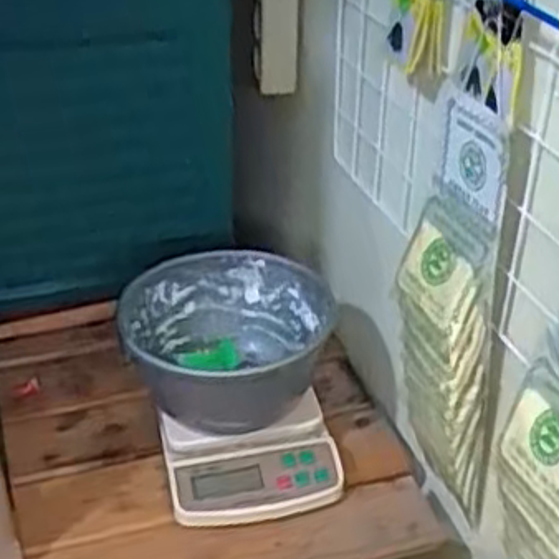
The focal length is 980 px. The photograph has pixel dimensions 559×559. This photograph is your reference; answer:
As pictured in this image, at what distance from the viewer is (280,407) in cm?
88.7

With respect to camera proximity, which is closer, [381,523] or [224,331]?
[381,523]

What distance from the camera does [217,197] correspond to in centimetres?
112.0

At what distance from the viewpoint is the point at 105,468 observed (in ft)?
3.056

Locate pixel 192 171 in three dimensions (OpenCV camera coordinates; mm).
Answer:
(-95, -118, 1091)

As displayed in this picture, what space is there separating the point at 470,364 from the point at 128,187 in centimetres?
45.0

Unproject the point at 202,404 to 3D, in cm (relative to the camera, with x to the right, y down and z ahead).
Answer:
(-6.8, 11.1, 87.4)

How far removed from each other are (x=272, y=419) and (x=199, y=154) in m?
0.327

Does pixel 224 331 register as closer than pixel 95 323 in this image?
Yes

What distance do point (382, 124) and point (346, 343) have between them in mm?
276

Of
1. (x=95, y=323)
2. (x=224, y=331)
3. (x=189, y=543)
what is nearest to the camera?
(x=189, y=543)

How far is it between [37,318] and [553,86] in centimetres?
65.1

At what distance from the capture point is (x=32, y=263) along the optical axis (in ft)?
3.522

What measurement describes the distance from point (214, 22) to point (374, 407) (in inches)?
16.23

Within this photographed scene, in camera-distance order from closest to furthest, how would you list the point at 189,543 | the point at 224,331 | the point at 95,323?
the point at 189,543 → the point at 224,331 → the point at 95,323

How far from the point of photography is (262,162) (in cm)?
108.5

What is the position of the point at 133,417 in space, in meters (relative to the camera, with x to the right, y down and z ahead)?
(-0.145, 0.138, 0.982)

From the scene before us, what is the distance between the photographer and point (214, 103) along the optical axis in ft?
3.367

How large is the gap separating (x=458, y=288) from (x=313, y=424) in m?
0.234

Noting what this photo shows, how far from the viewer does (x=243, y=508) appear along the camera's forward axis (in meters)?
0.866

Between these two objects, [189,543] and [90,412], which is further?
[90,412]

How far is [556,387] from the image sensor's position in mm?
649

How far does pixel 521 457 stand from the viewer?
0.670 m
